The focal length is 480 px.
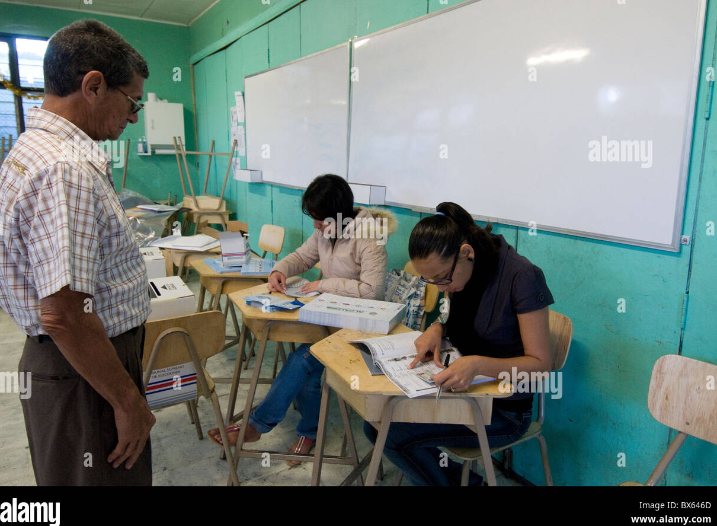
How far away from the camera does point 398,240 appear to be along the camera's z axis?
290cm

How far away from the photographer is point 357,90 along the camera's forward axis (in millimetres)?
3107

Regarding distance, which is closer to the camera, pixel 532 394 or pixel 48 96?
pixel 48 96

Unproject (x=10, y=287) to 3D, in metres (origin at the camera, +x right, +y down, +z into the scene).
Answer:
(-0.75, 0.05, 1.03)

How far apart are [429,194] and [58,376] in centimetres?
193

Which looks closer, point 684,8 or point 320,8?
point 684,8

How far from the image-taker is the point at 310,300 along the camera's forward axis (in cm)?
219

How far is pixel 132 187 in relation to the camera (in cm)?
651

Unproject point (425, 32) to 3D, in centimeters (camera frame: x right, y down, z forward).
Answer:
(35, -121, 249)

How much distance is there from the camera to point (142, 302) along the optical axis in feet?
3.99

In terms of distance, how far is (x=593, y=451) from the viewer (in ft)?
6.07

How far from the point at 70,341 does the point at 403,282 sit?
1708 millimetres

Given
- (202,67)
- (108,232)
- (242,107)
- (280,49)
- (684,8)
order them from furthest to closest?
(202,67), (242,107), (280,49), (684,8), (108,232)

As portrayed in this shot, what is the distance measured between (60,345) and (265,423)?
1.35m

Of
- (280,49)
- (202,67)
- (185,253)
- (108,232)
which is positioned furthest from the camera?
(202,67)

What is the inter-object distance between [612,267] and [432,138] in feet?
3.74

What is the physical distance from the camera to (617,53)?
1.67 m

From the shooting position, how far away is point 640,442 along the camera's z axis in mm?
1687

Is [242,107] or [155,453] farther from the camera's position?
[242,107]

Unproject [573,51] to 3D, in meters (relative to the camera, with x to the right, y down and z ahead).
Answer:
(0.81, -0.80, 1.80)

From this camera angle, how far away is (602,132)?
173 cm

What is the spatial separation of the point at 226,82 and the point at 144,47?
71.5 inches

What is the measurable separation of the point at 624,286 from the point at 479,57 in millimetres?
1193
